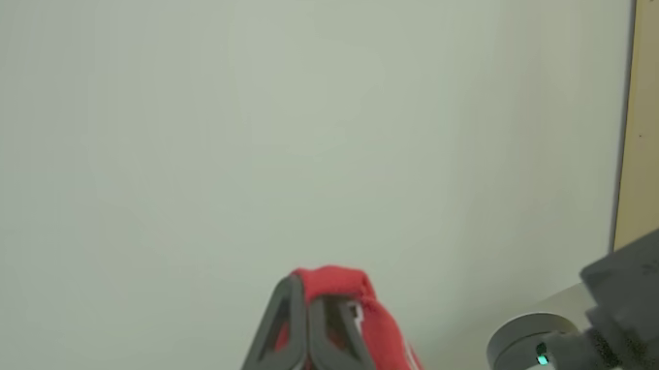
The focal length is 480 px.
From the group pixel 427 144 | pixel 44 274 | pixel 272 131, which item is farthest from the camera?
pixel 427 144

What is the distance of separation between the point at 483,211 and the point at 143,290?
0.845 m

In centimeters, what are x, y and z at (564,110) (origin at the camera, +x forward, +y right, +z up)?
(143.7, 68.7, 21.4)

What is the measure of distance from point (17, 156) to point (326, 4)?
0.551 meters

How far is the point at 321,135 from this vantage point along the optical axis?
0.876 metres

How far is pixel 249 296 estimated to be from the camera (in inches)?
31.19

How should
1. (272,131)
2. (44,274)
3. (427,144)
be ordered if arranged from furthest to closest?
(427,144) → (272,131) → (44,274)

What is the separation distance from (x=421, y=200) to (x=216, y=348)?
0.541 metres

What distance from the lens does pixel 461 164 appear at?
1.130 m

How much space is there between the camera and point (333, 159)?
0.895 metres

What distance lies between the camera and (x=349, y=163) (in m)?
0.919

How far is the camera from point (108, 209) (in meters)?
0.650

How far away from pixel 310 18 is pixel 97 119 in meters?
0.398

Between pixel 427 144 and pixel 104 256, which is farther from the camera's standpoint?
pixel 427 144

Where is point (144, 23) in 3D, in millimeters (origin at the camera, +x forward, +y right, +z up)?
(672, -255, 221)

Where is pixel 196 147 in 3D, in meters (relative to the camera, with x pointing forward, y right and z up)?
(0.728, -0.204, 0.056)

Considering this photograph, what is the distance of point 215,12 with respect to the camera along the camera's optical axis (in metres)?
0.737

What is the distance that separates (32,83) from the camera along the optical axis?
0.589 m

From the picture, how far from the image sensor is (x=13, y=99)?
576 mm

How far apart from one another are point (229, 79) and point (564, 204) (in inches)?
45.72

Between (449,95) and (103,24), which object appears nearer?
(103,24)

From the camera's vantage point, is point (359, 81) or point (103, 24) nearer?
point (103, 24)
